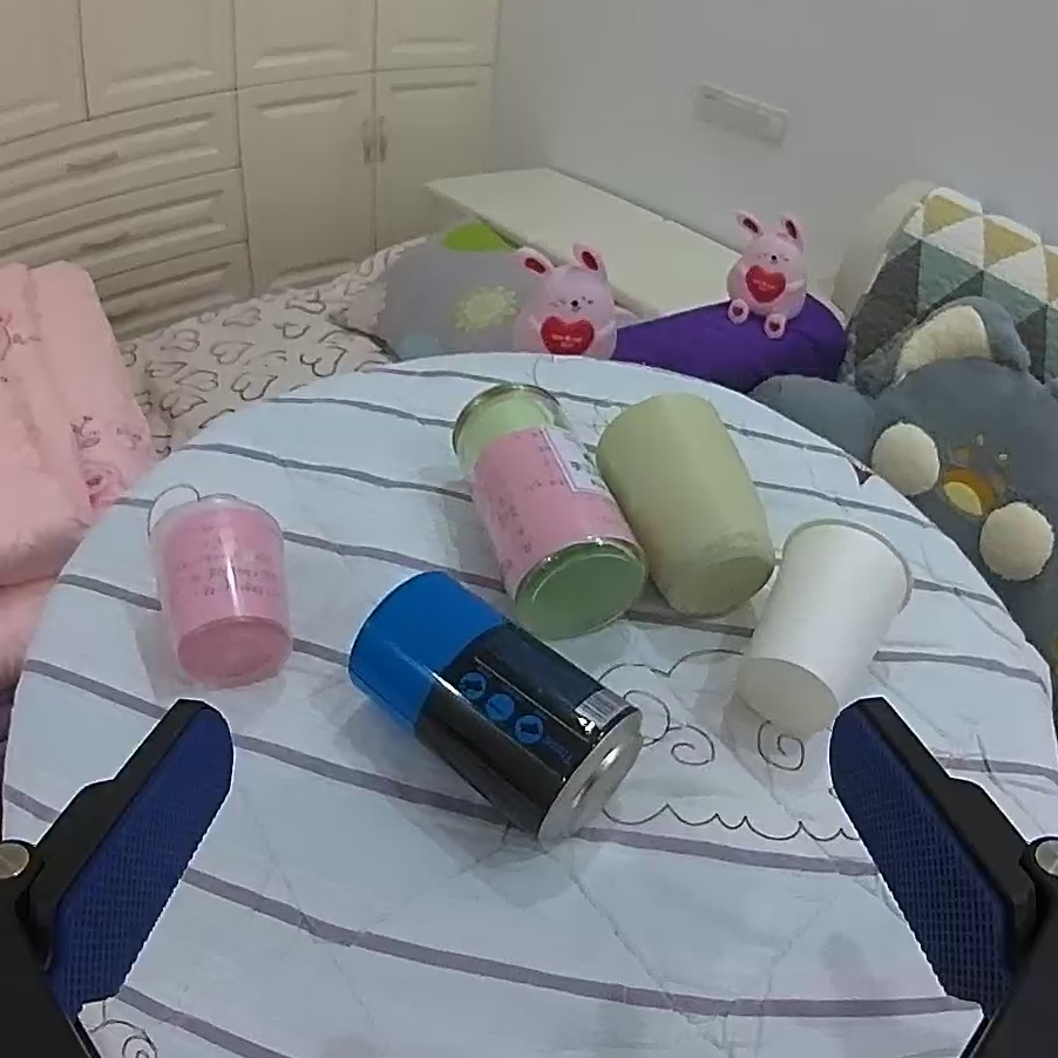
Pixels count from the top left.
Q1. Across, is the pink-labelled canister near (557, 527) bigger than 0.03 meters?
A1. Yes

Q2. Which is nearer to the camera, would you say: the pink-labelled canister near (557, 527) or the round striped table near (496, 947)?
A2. The round striped table, it seems.

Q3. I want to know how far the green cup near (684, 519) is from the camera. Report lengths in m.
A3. 0.348 meters, roughly.

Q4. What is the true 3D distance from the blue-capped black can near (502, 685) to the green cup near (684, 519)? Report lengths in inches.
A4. About 5.4 inches apart.

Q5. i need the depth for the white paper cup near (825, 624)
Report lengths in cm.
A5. That's 29.7 centimeters.

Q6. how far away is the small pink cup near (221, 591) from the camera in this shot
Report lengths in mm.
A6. It's about 290 millimeters away.

